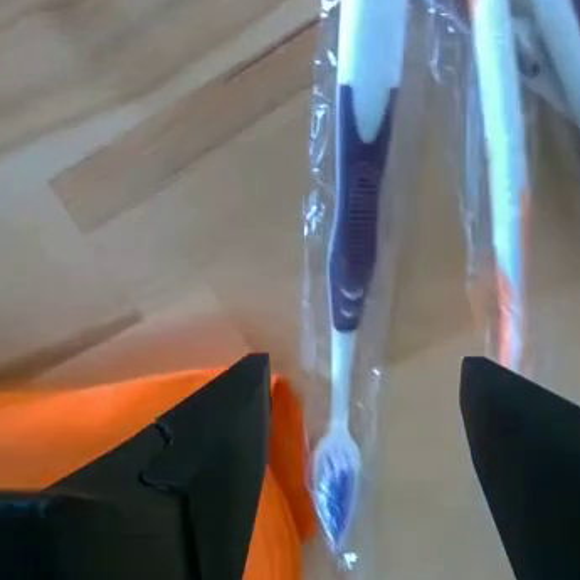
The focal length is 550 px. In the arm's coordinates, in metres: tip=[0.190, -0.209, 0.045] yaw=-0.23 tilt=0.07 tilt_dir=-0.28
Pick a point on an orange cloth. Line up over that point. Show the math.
Orange cloth: at (9, 439)
Spot straight below the gripper: (339, 305)
Gap right in the image ≈ -0.092 m
Gap up in the image ≈ -0.035 m
Image right, in the arm's axes = (cos(yaw), sin(yaw)) = (cos(-0.23), sin(-0.23)) = (0.974, -0.228)
Image up, in the arm's axes = (-sin(yaw), cos(yaw)) = (0.228, 0.974)
Move = gap right × image right + gap up × image up = -0.092 × (0.974, -0.228) + (-0.035) × (0.228, 0.974) = (-0.098, -0.013) m
Target = tip + move = (0.190, -0.209) + (-0.098, -0.013) = (0.092, -0.222) m
Distance to move = √((-0.098)² + (-0.013)²) = 0.099 m
Already lined up (within 0.02 m)? 0.099 ≥ 0.02, so no
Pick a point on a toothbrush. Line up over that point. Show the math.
Toothbrush: at (379, 44)
Spot straight below the gripper: (339, 305)
Gap right in the image ≈ 0.006 m
Gap up in the image ≈ 0.065 m
Image right, in the arm's axes = (cos(yaw), sin(yaw)) = (cos(-0.23), sin(-0.23)) = (0.974, -0.228)
Image up, in the arm's axes = (-sin(yaw), cos(yaw)) = (0.228, 0.974)
Move = gap right × image right + gap up × image up = 0.006 × (0.974, -0.228) + 0.065 × (0.228, 0.974) = (0.021, 0.062) m
Target = tip + move = (0.190, -0.209) + (0.021, 0.062) = (0.211, -0.147) m
Distance to move = √(0.021² + 0.062²) = 0.065 m
Already lined up (within 0.02 m)? 0.065 ≥ 0.02, so no
